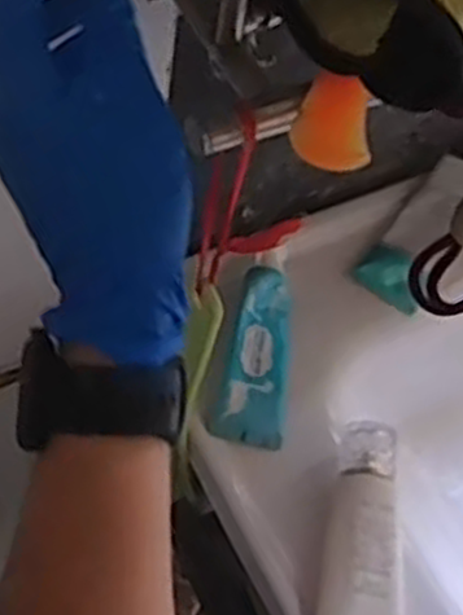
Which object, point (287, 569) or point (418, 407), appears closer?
point (287, 569)

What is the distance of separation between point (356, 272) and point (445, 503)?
183 mm

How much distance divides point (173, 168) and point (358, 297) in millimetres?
456

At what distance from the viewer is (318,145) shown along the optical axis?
40.2 centimetres

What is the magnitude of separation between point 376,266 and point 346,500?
0.188 meters

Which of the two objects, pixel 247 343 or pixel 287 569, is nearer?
pixel 287 569

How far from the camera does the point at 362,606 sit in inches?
22.28

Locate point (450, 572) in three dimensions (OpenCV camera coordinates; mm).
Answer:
(150, 183, 690)

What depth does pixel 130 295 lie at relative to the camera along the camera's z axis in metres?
0.313

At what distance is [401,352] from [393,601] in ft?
0.830

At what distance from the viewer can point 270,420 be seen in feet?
2.118

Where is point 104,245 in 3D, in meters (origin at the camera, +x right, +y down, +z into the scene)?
(-0.043, -0.021, 0.319)

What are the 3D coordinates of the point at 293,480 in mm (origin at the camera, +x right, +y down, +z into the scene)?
(39, 111, 628)

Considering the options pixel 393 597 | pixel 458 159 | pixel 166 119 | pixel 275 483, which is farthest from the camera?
pixel 458 159

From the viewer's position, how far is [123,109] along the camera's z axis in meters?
0.315

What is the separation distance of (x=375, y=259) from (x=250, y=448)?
6.84 inches

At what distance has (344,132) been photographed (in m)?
0.404

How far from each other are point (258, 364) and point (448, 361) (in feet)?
0.709

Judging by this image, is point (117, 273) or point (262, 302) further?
point (262, 302)

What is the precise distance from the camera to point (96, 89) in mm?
317

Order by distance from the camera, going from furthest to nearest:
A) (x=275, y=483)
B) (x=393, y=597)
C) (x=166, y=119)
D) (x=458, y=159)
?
(x=458, y=159)
(x=275, y=483)
(x=393, y=597)
(x=166, y=119)

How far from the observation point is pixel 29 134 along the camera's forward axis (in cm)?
32.2

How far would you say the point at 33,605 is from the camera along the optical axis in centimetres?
31.5
